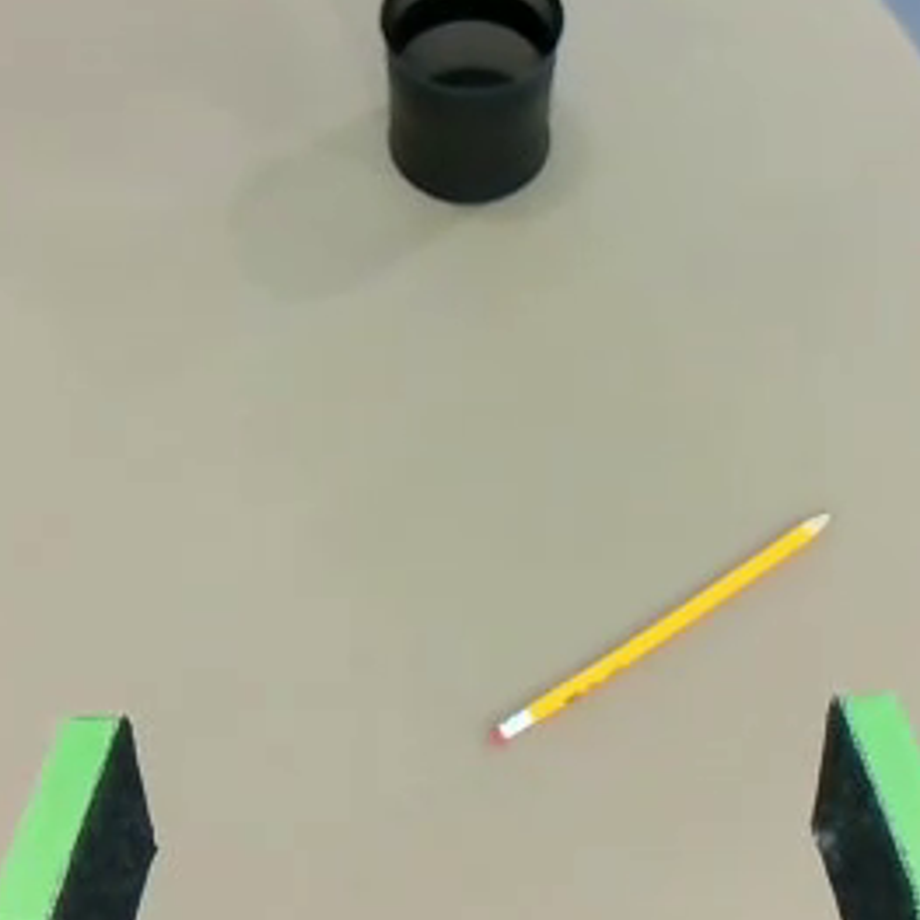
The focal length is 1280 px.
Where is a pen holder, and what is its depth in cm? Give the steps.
Pixel: (473, 15)
Edge pixels: (390, 75), (550, 75)
Apparent span = 550 − 390 = 160 px
True span ≈ 7.1 cm
Distance from the camera = focal length × true span ÷ apparent span = 1280 × 7.1 ÷ 160 = 56.8 cm
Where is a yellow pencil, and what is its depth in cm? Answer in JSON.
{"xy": [799, 536], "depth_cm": 55.5}
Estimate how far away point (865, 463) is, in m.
0.574
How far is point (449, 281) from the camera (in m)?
0.609
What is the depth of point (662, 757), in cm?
52.4
